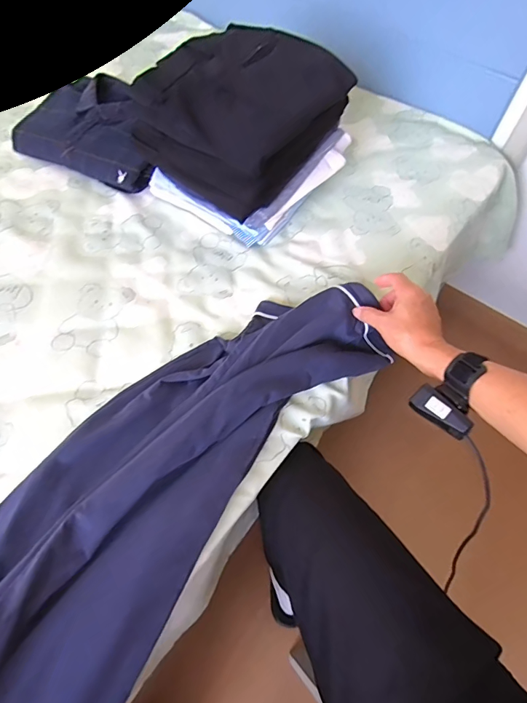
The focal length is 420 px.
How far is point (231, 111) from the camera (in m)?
0.63
